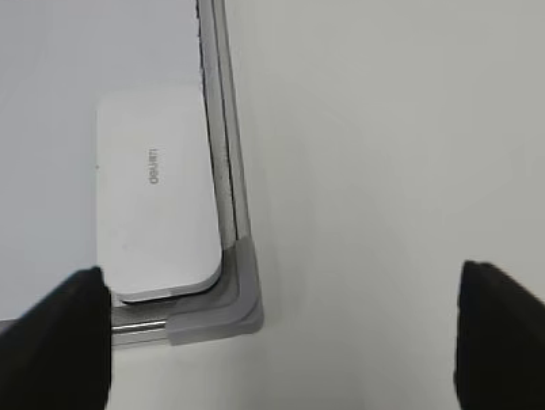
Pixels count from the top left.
Operator: Give the depth of point [511, 402] relative to the camera.
Robot: roughly 0.096 m
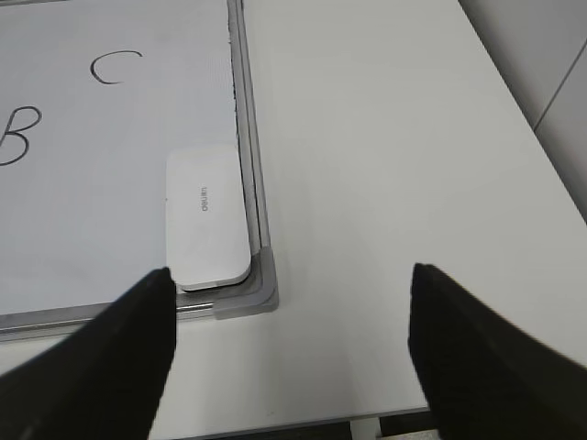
Operator: Give the depth of point [102, 323] relative to the camera.
Robot: roughly 0.090 m
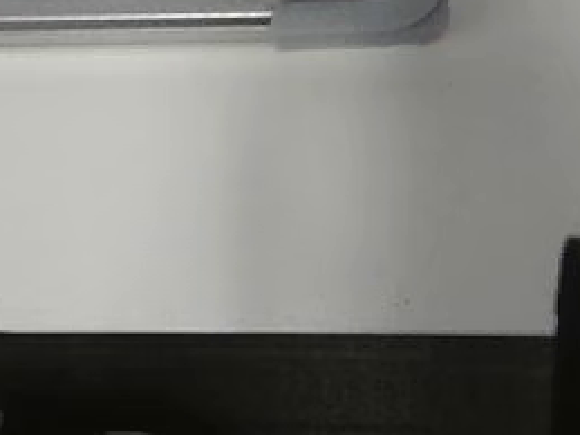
Operator: Give the depth of point [298, 178] relative to the camera.
Robot: roughly 0.303 m
